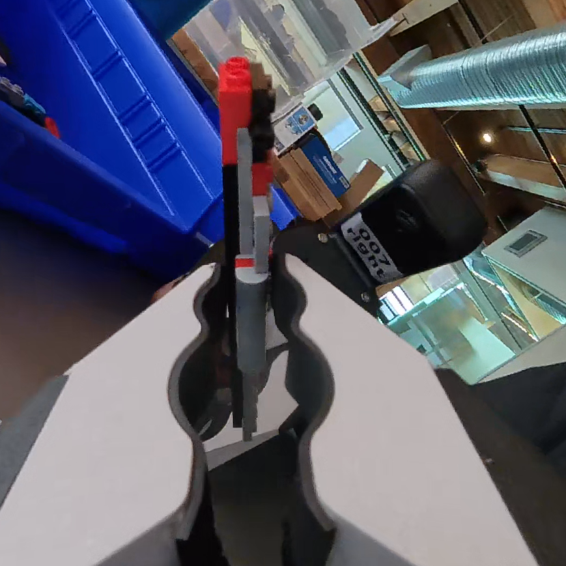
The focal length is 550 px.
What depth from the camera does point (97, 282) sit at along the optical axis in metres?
0.320

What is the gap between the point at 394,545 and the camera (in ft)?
0.215

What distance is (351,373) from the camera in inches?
3.72

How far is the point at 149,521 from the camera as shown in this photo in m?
0.067

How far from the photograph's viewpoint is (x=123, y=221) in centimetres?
30.2

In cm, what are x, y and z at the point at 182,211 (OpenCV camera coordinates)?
(-6.6, -4.4, 35.4)

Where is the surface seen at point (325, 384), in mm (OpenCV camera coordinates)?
(7, 18, 93)

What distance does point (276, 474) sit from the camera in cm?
36.8

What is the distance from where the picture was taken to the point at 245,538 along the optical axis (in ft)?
0.895

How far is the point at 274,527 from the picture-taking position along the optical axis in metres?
0.310

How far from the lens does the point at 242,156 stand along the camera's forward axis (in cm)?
12.0
